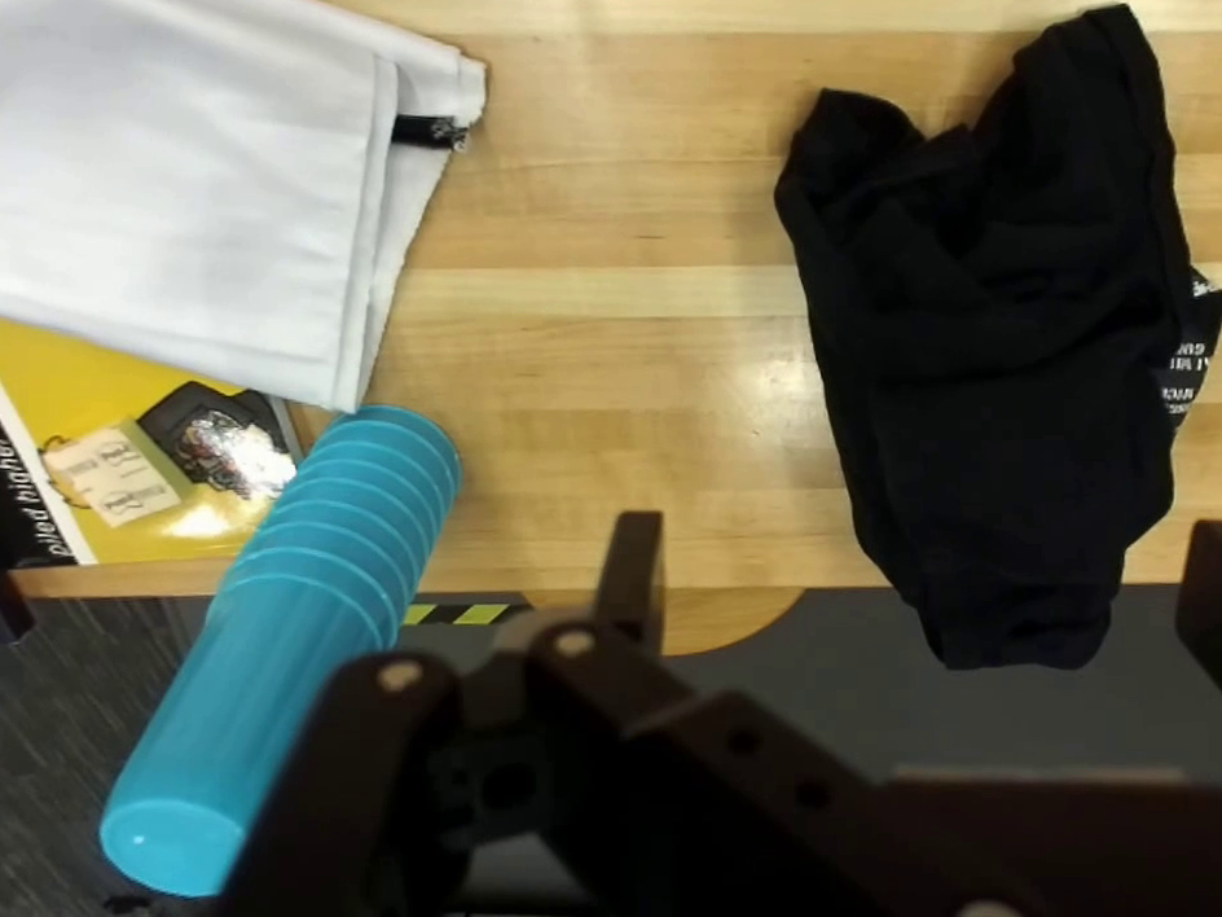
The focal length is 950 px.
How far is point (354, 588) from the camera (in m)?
0.386
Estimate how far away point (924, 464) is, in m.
0.374
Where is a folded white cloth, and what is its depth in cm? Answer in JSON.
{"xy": [170, 166], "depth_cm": 39.8}
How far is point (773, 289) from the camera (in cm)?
46.6
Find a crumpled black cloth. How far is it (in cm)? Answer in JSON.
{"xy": [999, 374], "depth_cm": 35.7}
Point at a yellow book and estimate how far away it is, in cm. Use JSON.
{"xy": [146, 451], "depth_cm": 48.7}
